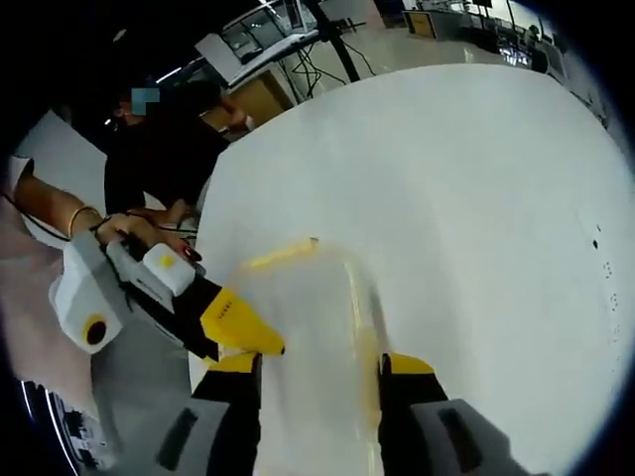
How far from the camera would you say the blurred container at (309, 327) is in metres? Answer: Around 0.190 meters.
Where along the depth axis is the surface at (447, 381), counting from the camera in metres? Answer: Around 0.122 meters.
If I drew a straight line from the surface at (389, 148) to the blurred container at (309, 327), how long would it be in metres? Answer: Around 0.234 meters.
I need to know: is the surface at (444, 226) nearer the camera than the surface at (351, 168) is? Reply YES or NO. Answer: YES.
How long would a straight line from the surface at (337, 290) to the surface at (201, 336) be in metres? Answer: Around 0.128 meters.
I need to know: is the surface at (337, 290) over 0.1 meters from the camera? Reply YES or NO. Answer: YES.
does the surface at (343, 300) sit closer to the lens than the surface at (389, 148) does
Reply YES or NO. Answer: YES.
